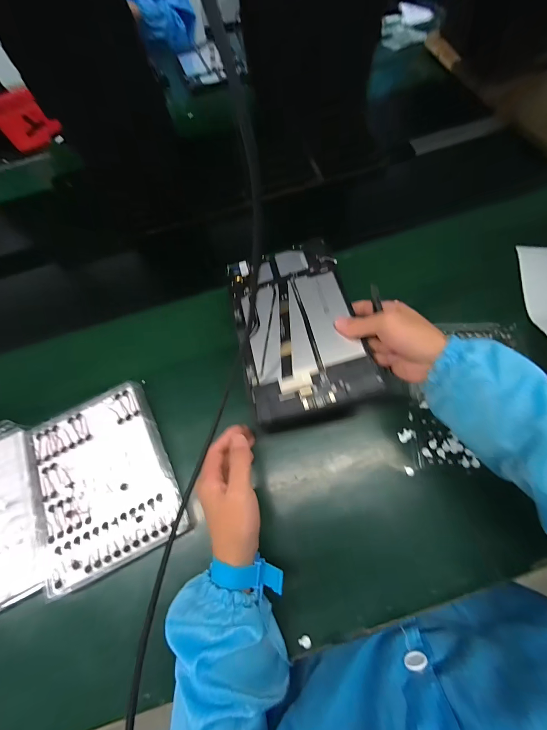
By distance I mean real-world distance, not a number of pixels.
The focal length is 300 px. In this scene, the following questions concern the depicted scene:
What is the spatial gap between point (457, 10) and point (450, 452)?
1.048m

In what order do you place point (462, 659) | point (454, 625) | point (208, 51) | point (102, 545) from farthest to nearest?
point (208, 51) → point (102, 545) → point (454, 625) → point (462, 659)

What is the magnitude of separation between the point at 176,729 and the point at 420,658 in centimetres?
21.8

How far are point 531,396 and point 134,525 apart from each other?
447 millimetres

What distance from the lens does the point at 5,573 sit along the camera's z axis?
0.361 m

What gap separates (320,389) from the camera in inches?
13.55

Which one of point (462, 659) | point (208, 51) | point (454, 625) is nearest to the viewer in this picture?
point (462, 659)

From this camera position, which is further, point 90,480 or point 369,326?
point 90,480

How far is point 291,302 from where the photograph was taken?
15.84 inches

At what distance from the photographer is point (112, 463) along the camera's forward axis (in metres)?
0.400

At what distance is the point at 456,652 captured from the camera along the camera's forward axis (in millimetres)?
269

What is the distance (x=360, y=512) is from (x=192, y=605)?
20.9cm

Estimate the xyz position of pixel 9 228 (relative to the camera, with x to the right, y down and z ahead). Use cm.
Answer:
(-92.3, -47.7, 105.4)

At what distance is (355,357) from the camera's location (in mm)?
352

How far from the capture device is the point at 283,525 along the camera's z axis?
37.4 cm

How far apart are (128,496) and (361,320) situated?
362 millimetres

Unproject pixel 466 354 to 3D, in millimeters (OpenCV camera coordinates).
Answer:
(183, -10, 287)

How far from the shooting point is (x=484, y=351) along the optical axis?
0.951ft

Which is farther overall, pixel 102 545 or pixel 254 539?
pixel 102 545

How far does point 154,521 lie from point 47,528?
13.5cm

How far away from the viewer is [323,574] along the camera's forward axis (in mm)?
355

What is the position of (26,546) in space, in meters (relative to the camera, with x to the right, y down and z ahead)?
(-0.303, 0.222, 0.369)
